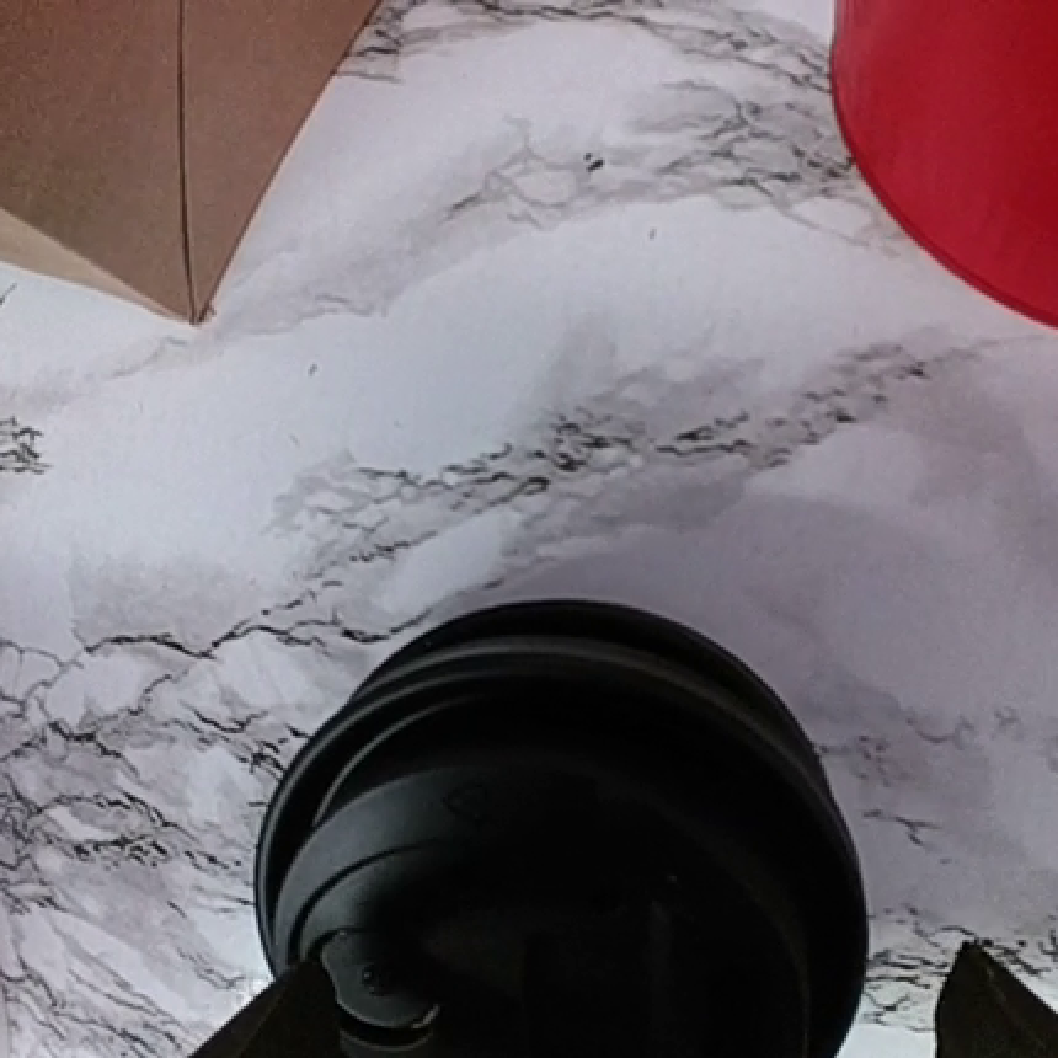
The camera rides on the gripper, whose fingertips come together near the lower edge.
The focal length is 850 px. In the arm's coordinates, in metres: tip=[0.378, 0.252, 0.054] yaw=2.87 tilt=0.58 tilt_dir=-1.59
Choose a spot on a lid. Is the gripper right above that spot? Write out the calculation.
Lid: at (564, 889)
Where the gripper would land: (639, 1011)
Offset right in the image ≈ -0.008 m
Offset up in the image ≈ 0.017 m
Image right, in the arm's axes = (cos(yaw), sin(yaw)) = (cos(2.87), sin(2.87)) = (-0.963, 0.268)
Image up, in the arm's axes = (-sin(yaw), cos(yaw)) = (-0.268, -0.963)
Move = offset right × image right + offset up × image up = -0.008 × (-0.963, 0.268) + 0.017 × (-0.268, -0.963) = (0.003, -0.019) m
New position = tip + move = (0.378, 0.252) + (0.003, -0.019) = (0.381, 0.233) m
Distance to move = √(0.003² + (-0.019)²) = 0.019 m
Lined up (within 0.02 m)? 0.019 < 0.02, so yes
